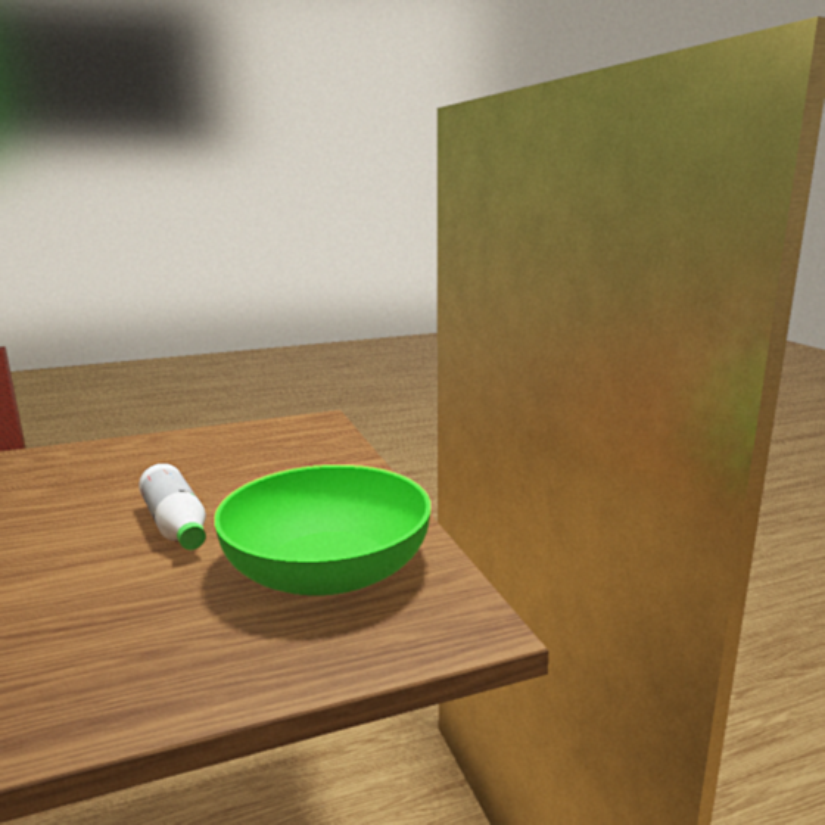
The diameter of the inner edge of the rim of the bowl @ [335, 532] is 0.23 metres.
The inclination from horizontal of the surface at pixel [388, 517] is 43 deg.
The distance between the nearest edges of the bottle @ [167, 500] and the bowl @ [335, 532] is 0.03 metres.
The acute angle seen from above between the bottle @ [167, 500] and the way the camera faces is 30 deg.
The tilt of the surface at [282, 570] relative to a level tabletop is 83 deg.
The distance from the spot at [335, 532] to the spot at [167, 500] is 0.20 metres.
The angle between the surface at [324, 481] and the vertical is 11 deg.
